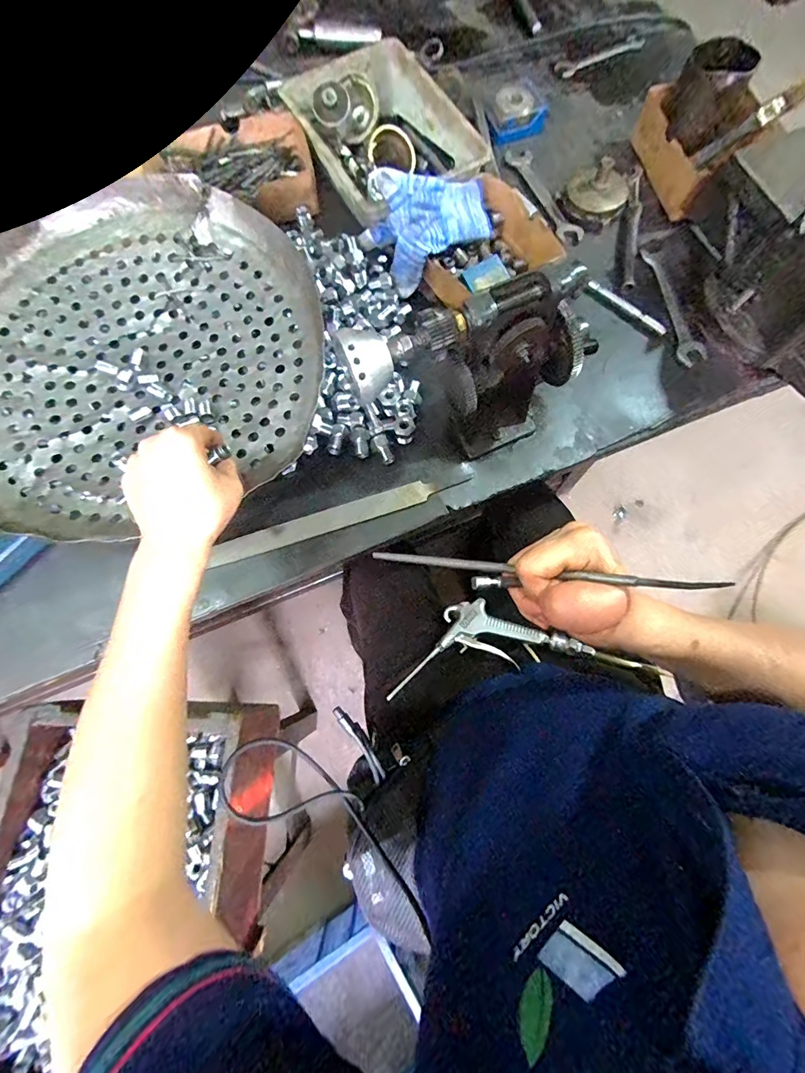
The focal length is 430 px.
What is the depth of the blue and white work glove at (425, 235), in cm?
49.4
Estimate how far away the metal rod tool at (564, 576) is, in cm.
28.8
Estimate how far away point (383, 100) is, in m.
0.51
